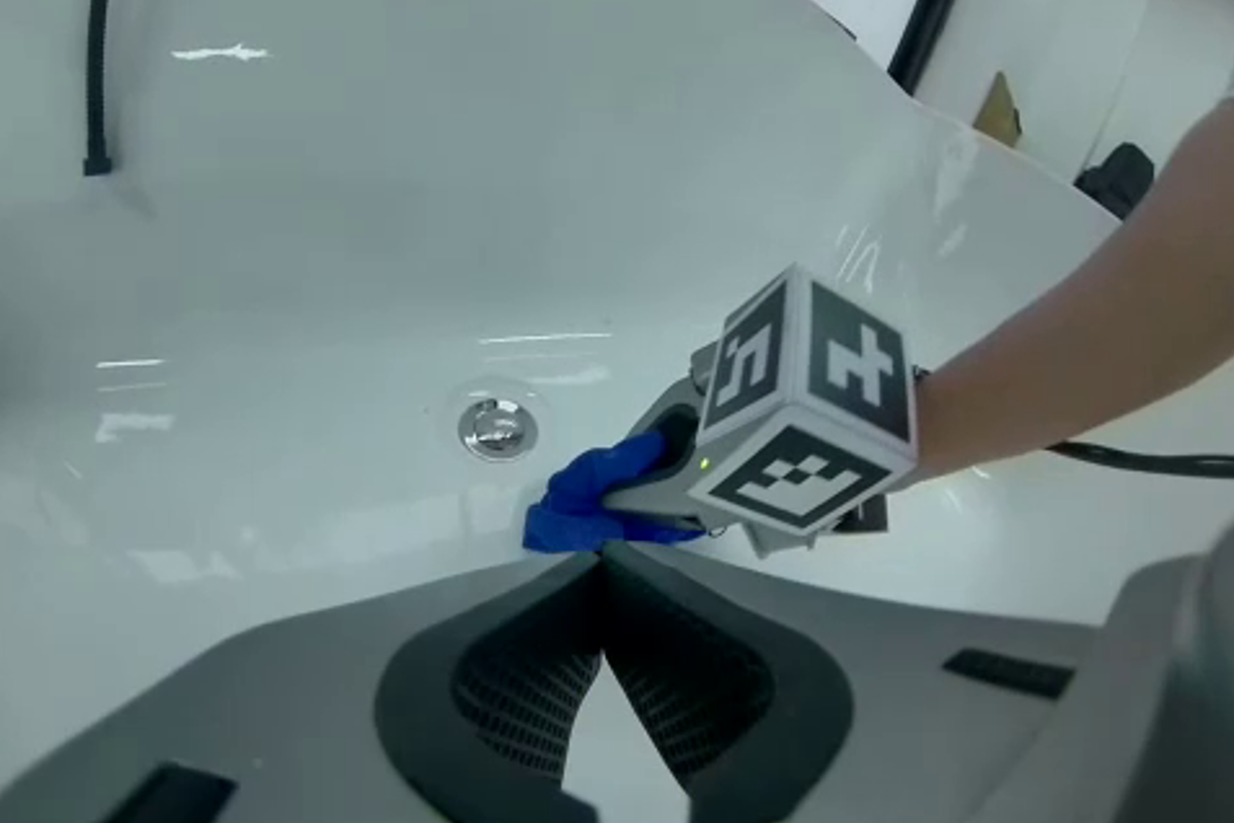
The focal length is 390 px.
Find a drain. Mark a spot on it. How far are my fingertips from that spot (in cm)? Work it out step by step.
Where the fingertips would meet: pixel (621, 541), depth ≈ 11.0 cm
Drain: pixel (497, 430), depth ≈ 31.2 cm
Forward = object depth − fingertip depth = 31.2 − 11.0 = 20.2 cm
Right of the fingertips ≈ -8.7 cm
Down from the fingertips ≈ 0.4 cm
Distance = √(forward² + right² + down²) = √(20.2² + (-8.7)² + 0.4²) = 22.0 cm
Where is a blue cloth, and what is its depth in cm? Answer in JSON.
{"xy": [573, 518], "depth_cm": 24.4}
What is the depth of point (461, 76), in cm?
24.1
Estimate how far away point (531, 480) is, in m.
0.296
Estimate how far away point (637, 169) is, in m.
0.344
